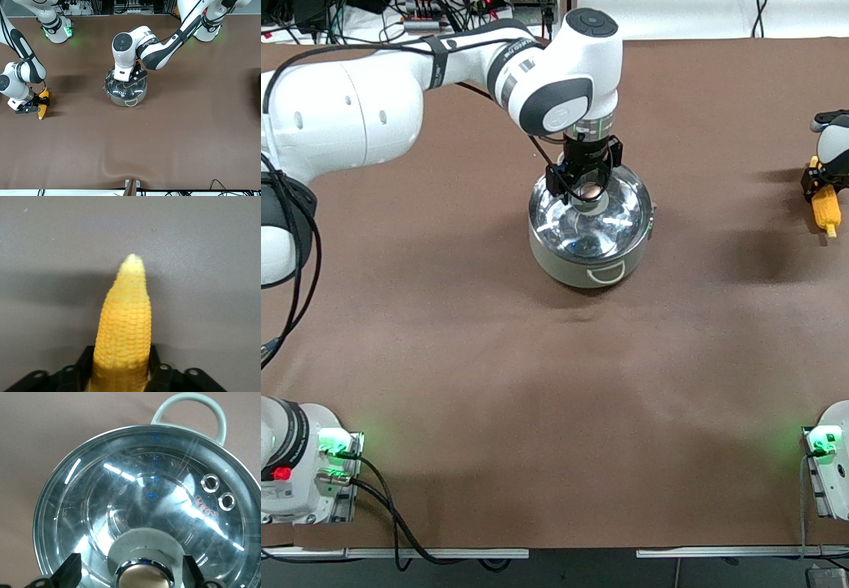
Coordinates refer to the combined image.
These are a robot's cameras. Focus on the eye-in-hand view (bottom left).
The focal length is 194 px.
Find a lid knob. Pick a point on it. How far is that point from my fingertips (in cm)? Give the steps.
Where the fingertips would meet: at (132, 567), depth ~ 16.4 cm
Lid knob: at (143, 581), depth ~ 13.4 cm
Ahead = object depth - fingertip depth = 13.4 - 16.4 = -3.0 cm
Right of the fingertips ~ 1.0 cm
Down from the fingertips ~ -0.1 cm
Total distance = sqrt(ahead**2 + right**2 + down**2) = sqrt((-3.0)**2 + 1.0**2 + (-0.1)**2) = 3.2 cm
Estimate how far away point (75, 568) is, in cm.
14.0
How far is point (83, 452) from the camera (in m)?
0.180
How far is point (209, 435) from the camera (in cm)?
29.4
